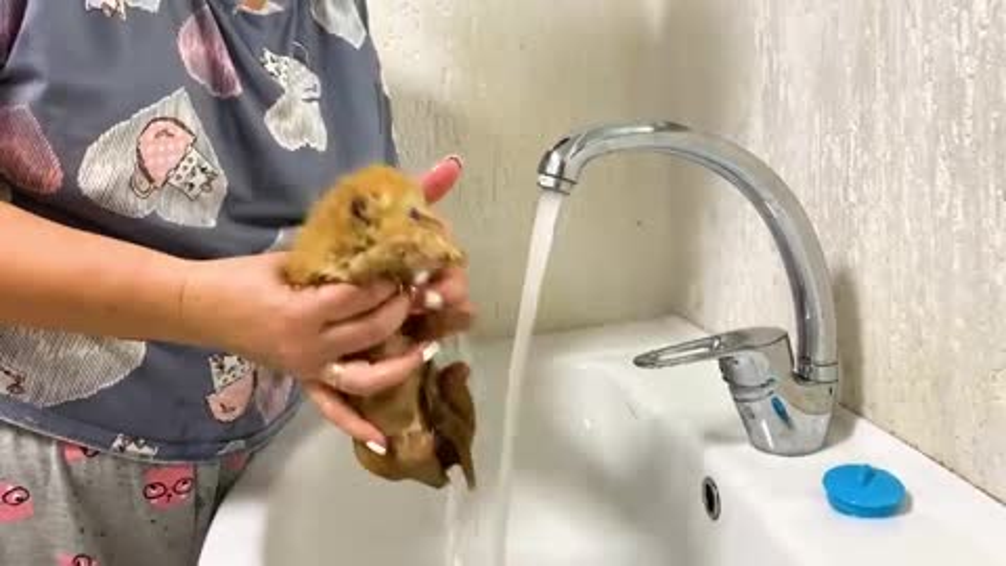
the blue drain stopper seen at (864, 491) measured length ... 46 mm
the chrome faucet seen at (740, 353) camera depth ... 1176 mm
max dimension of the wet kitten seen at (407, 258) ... 155 mm
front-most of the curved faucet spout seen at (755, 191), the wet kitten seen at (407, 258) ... the wet kitten
